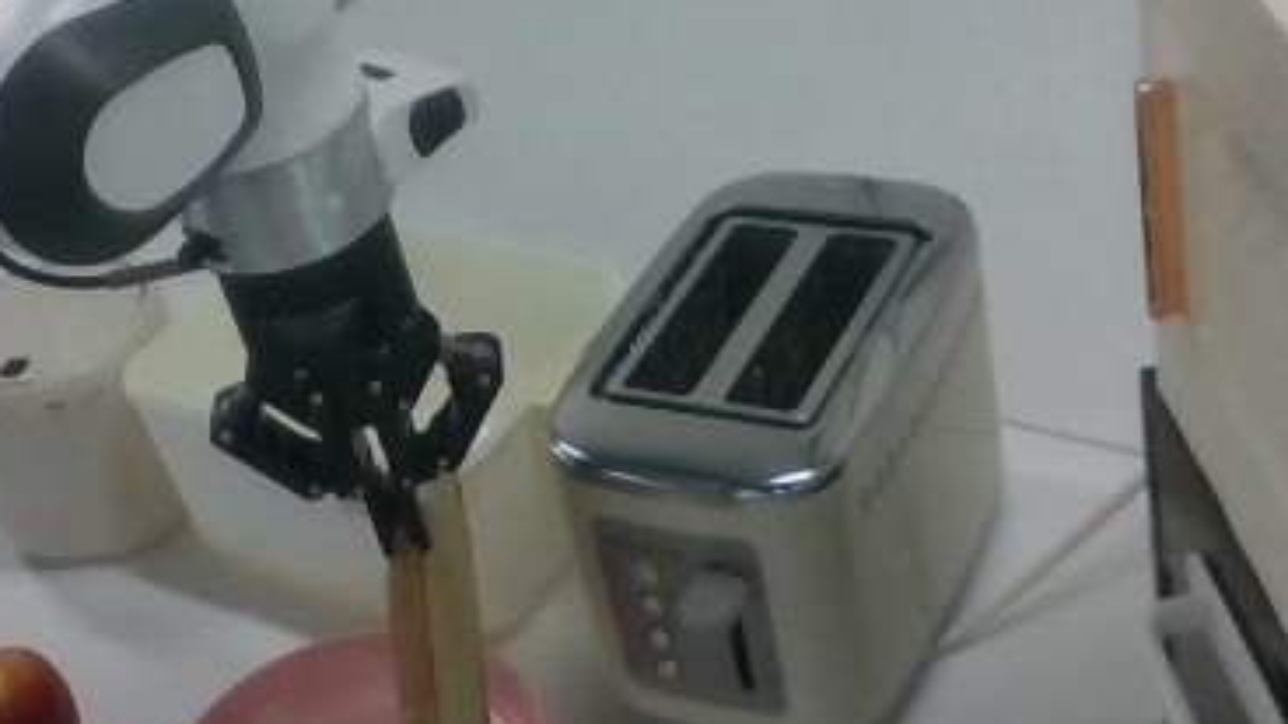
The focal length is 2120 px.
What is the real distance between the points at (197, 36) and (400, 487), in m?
0.272
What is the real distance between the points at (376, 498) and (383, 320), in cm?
10.9
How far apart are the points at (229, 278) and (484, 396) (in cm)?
12.4
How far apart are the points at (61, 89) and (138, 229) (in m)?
0.060
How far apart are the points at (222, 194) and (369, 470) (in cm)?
18.2
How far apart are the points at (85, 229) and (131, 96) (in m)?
0.048
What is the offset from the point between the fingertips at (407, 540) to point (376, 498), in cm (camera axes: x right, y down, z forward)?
-1.3, -2.2, -2.8
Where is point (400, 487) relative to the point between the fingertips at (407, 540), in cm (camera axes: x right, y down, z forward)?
-0.2, -2.7, -3.3
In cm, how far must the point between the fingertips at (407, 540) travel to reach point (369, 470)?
4.6
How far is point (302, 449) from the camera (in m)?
0.931
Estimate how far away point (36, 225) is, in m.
0.708
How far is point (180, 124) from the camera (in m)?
0.722
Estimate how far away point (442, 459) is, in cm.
91.0
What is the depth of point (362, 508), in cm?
93.3
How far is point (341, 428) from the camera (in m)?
0.894
